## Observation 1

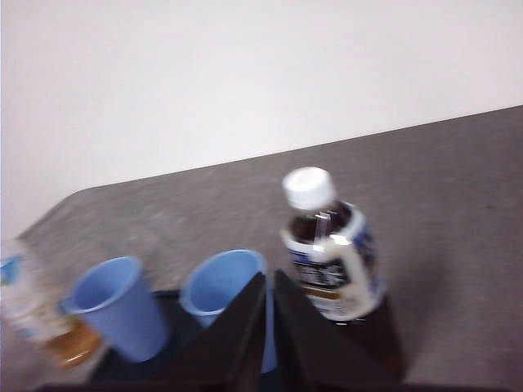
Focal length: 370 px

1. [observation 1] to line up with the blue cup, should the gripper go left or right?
Left
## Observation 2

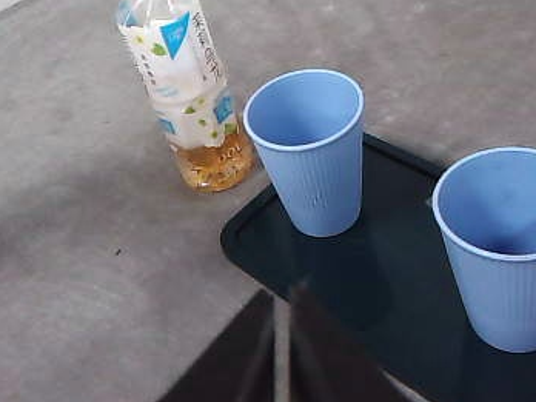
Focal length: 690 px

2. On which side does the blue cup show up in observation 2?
Right
